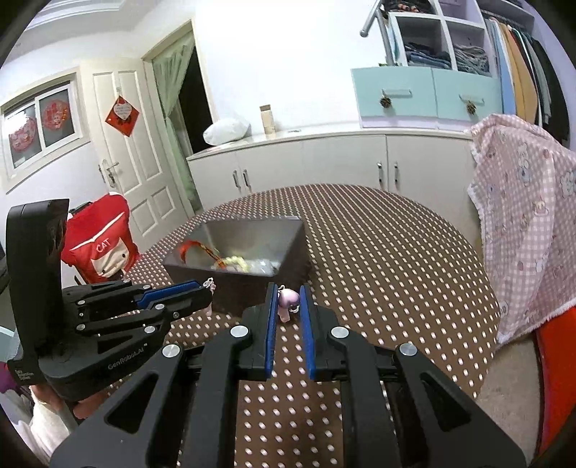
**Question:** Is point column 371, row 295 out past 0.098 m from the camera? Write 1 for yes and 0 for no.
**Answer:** 1

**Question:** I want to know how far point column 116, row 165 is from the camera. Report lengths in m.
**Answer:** 1.354 m

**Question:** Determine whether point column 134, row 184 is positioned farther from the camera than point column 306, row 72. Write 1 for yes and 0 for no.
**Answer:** 1

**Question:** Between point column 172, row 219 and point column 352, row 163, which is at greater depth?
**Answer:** Point column 172, row 219

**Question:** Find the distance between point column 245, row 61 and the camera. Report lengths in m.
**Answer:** 1.178 m

